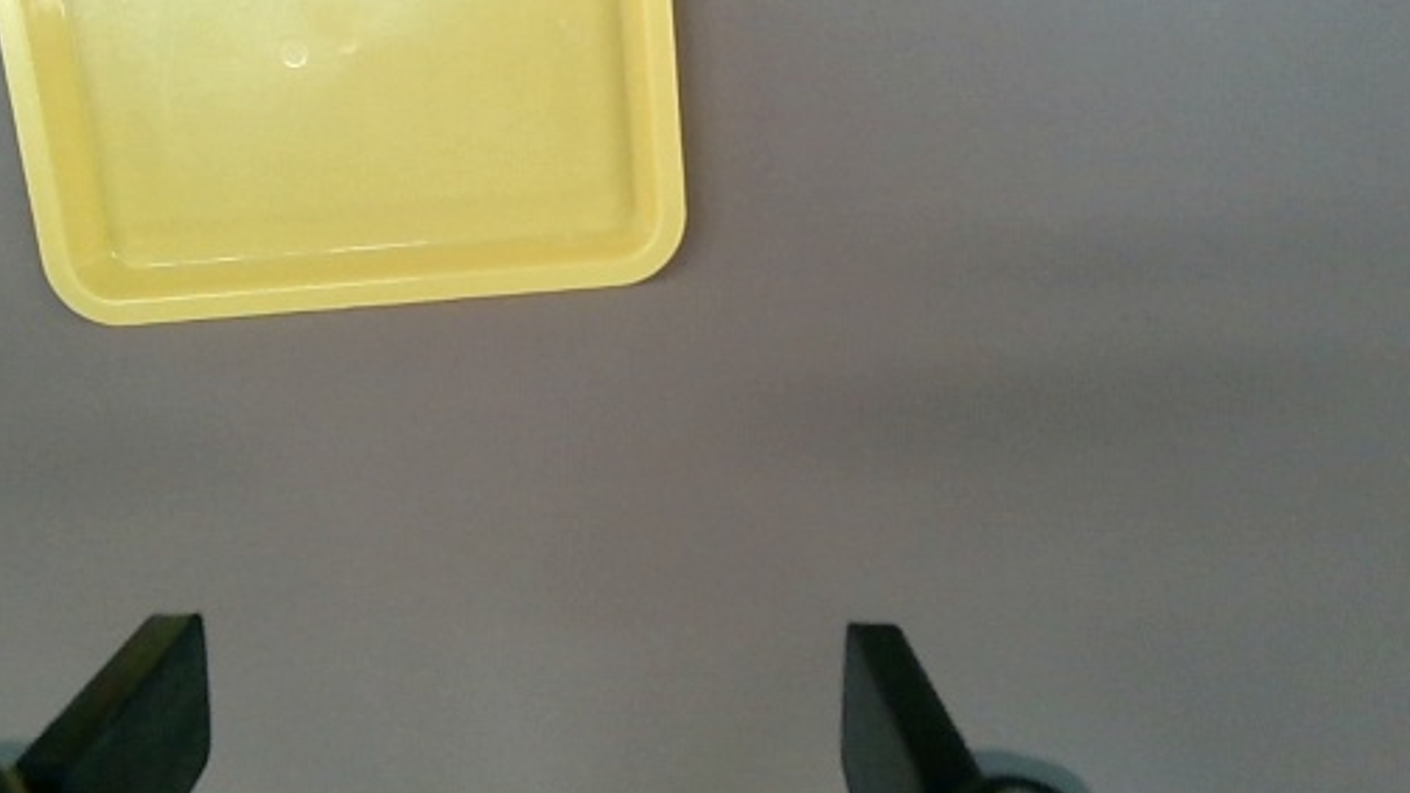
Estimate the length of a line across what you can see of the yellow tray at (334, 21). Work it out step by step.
True span ≈ 33.2 cm
Edges: (6, 64), (668, 7)
Span in the image = √((668 - 6)² + (64 - 7)²) = 664 px
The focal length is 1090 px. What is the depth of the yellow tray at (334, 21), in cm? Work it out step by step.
Distance = focal length × true span / span in the image = 1090 × 33.2 / 664 = 54.5 cm
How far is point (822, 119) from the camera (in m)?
0.570
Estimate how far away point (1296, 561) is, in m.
0.619
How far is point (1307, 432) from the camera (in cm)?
60.3
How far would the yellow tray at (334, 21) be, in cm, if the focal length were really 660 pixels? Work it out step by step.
Distance = focal length × true span / span in the image = 660 × 33.2 / 664 = 33.0 cm
